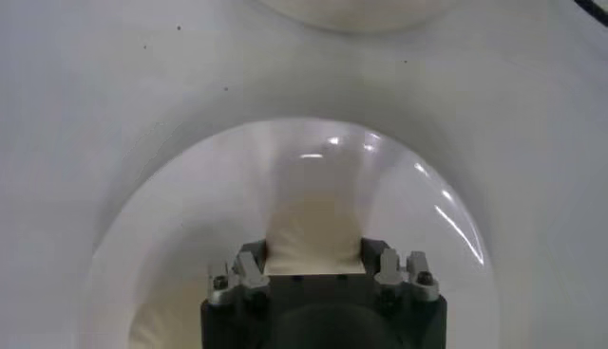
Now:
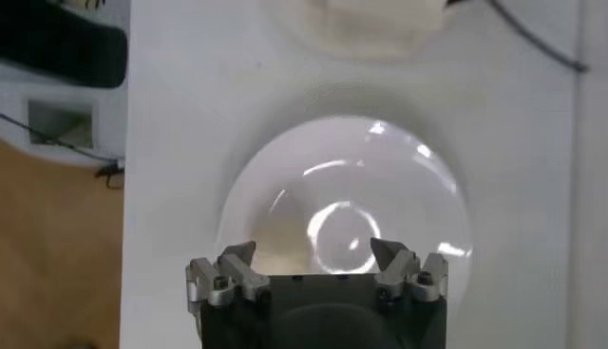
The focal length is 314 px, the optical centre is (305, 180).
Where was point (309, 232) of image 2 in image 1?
hidden
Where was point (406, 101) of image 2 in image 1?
[398, 99]
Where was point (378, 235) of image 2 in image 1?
hidden
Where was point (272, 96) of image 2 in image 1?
[194, 83]
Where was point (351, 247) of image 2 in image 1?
hidden
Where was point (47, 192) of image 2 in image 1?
out of view
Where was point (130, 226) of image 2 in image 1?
out of view
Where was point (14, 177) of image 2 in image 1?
out of view
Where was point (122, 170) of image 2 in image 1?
hidden
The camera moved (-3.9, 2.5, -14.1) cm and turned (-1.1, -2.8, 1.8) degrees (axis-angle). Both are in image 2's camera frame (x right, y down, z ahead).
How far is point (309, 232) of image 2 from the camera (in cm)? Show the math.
Same point in image 1: hidden, so can't triangulate
Estimated depth ≈ 39.8 cm
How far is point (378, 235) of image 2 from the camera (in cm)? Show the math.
Same point in image 1: hidden, so can't triangulate
Estimated depth ≈ 40.6 cm
